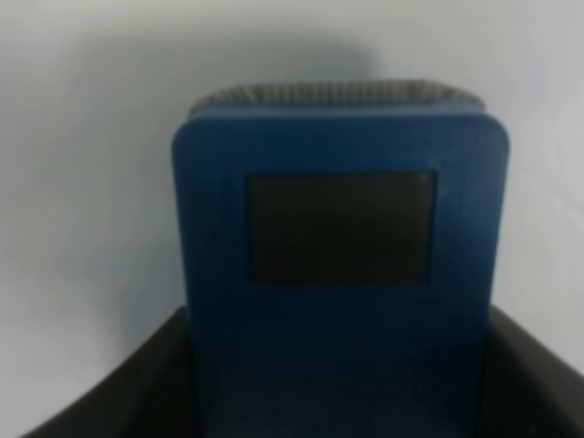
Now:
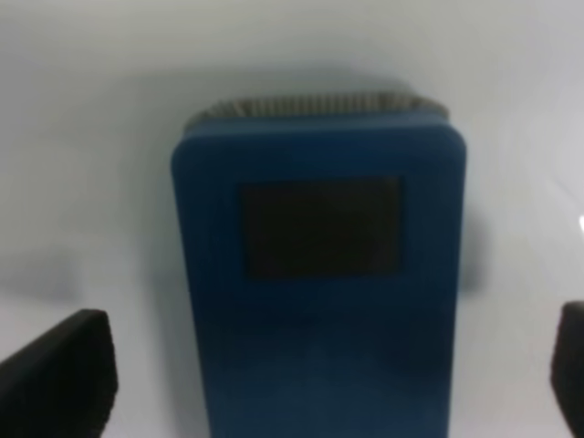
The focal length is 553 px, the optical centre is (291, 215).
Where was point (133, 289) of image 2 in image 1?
[98, 292]
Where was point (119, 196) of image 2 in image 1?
[70, 206]
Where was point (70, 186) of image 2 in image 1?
[24, 202]
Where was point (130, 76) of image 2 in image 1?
[61, 91]
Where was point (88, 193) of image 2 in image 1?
[41, 207]
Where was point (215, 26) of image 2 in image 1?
[131, 34]
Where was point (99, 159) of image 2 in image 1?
[46, 173]
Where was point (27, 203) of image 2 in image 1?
out of view
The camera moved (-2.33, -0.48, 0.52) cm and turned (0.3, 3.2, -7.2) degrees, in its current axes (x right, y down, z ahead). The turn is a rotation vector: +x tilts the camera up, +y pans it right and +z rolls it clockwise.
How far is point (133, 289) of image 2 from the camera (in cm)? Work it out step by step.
Same point in image 1: (98, 292)
Lens distortion: small
Corrected for the turn = (98, 292) rotated by (-0.3, -3.2, 7.2) degrees = (54, 269)
Parallax in x = 54 − 133 = -79 px
Pixels from centre = 54 − 291 = -237 px
Depth = (focal length × move right − pixels from centre × move ahead) / parallax = (553 × (-2.33) − (-237) × 0.52) / (-79) = (-1288.49 − (-123.24)) / (-79) = -1165.25 / (-79) = 14.8 cm
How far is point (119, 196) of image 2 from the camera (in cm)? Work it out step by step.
Same point in image 1: (70, 206)
Lens distortion: small
Corrected for the turn = (70, 206) rotated by (-0.3, -3.2, 7.2) degrees = (36, 178)
Parallax in x = 36 − 119 = -83 px
Pixels from centre = 36 − 291 = -255 px
Depth = (focal length × move right − pixels from centre × move ahead) / parallax = (553 × (-2.33) − (-255) × 0.52) / (-83) = (-1288.49 − (-132.6)) / (-83) = -1155.89 / (-83) = 13.9 cm
